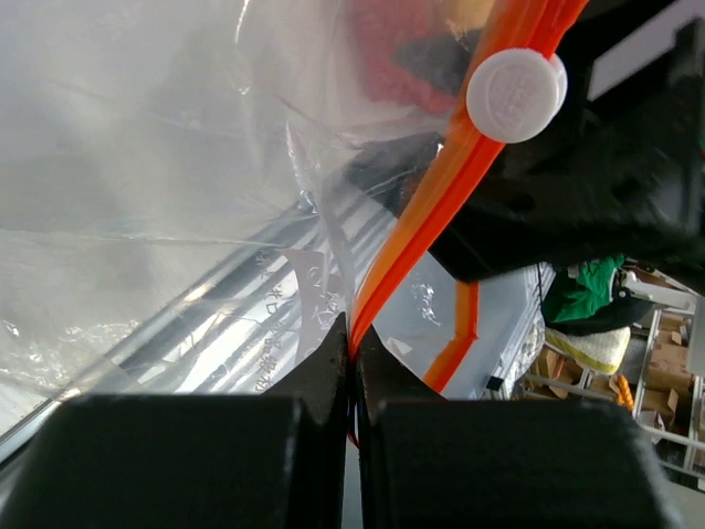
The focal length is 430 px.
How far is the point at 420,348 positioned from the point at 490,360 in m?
0.311

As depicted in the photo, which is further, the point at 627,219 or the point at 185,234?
the point at 185,234

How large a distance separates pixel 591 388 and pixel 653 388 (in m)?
0.564

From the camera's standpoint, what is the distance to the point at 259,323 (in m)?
0.360

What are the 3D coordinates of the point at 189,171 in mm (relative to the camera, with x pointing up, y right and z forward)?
(64, -112, 297)

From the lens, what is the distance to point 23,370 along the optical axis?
23.5 centimetres

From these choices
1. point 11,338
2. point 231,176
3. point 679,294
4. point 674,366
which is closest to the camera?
point 11,338

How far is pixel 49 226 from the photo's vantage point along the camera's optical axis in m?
0.236

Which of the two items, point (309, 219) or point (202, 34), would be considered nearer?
point (202, 34)

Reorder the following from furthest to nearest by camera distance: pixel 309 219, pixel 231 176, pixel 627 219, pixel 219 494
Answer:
1. pixel 309 219
2. pixel 231 176
3. pixel 627 219
4. pixel 219 494

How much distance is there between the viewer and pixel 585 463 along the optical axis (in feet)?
0.101

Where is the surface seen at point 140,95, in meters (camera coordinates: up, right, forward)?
(0.104, -0.130, 0.266)

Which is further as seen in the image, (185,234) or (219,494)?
(185,234)

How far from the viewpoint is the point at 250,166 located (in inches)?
13.21

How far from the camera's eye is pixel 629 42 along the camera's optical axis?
0.594 feet

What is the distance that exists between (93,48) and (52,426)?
0.277 meters

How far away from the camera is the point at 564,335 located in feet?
5.758

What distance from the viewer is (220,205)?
32.0 cm

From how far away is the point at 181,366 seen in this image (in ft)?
1.014

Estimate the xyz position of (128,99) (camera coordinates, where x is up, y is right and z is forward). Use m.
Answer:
(0.099, -0.135, 0.260)

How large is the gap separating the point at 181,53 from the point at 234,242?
0.436ft

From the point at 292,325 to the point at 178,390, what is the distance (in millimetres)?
113

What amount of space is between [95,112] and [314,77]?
0.183 meters
